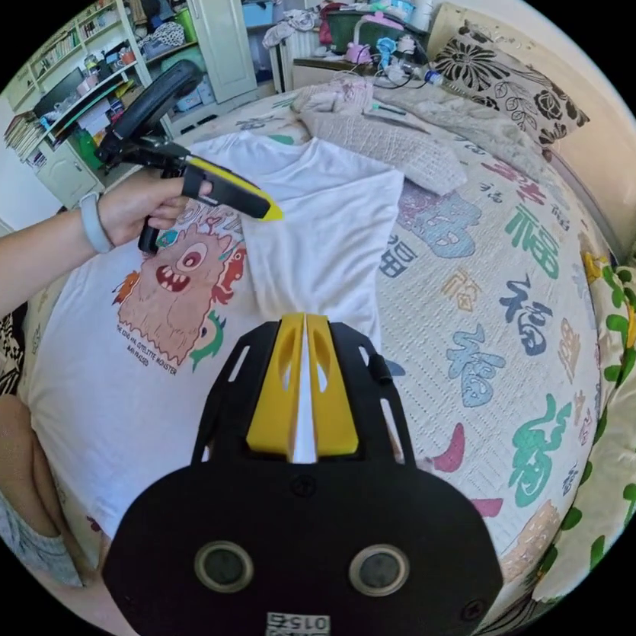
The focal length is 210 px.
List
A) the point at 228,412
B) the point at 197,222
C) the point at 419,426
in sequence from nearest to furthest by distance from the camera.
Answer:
the point at 228,412 → the point at 419,426 → the point at 197,222

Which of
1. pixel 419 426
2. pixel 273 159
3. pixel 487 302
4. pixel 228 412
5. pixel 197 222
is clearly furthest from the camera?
pixel 273 159

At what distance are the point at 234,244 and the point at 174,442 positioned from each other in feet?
0.72

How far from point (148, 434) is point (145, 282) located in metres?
0.18

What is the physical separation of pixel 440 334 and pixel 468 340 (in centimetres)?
3.6

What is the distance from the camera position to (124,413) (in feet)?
0.52

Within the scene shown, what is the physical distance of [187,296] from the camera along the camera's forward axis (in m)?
0.20

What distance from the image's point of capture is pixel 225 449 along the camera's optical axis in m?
0.05

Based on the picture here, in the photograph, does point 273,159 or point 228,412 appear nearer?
point 228,412

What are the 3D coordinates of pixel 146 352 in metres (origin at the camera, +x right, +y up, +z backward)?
(-0.183, -0.036, -0.182)

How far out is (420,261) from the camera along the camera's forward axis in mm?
221

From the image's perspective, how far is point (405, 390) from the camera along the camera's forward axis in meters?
0.18

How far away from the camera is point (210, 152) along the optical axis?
28.7cm

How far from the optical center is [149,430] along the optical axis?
156 mm

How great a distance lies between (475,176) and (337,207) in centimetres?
30.6

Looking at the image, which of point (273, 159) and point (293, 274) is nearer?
point (293, 274)

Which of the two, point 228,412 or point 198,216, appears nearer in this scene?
point 228,412

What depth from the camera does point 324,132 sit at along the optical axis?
0.26m

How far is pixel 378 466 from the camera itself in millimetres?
48

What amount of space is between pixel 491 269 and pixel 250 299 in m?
0.29

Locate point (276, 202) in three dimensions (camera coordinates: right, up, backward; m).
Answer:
(-0.052, 0.148, -0.249)

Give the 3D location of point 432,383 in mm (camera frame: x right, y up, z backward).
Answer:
(107, -60, -178)

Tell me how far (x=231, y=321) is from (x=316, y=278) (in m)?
0.09
